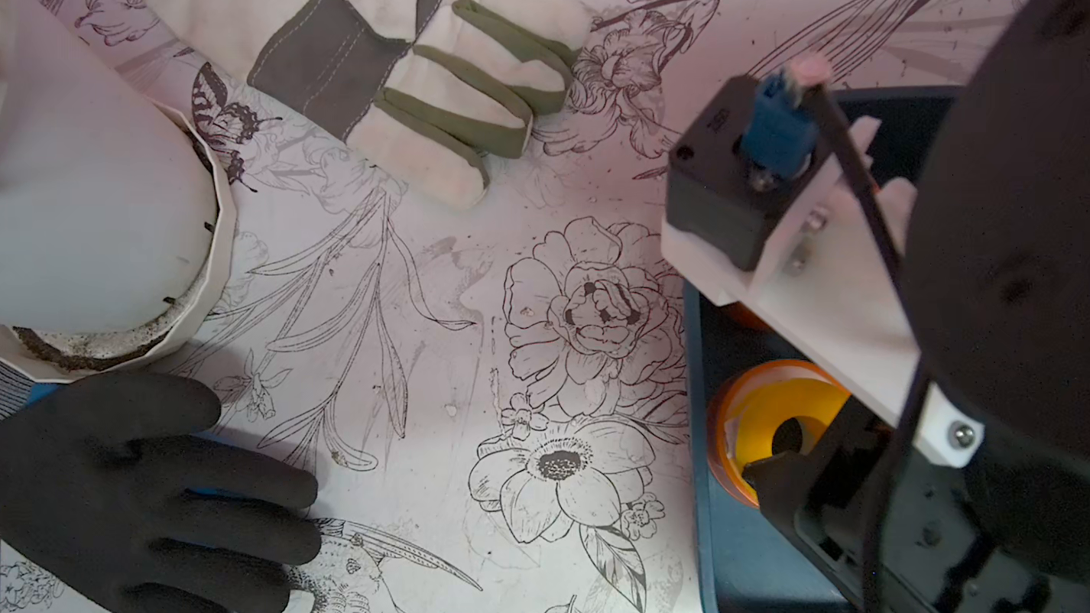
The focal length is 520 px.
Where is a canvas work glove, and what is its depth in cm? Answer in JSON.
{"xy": [420, 47], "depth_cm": 31.4}
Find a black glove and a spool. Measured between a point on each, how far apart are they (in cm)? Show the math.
Black glove: pixel (104, 468), depth ≈ 26.7 cm
Spool: pixel (771, 413), depth ≈ 22.9 cm
Gap in the image plane ≈ 33.1 cm
Depth gap = 26.7 - 22.9 = 3.8 cm
Distance = √(gap in the image plane² + depth gap²) = √(33.1² + 3.8²) = 33.3 cm
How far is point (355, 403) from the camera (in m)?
0.296
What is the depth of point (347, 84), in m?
0.318
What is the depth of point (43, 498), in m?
0.267
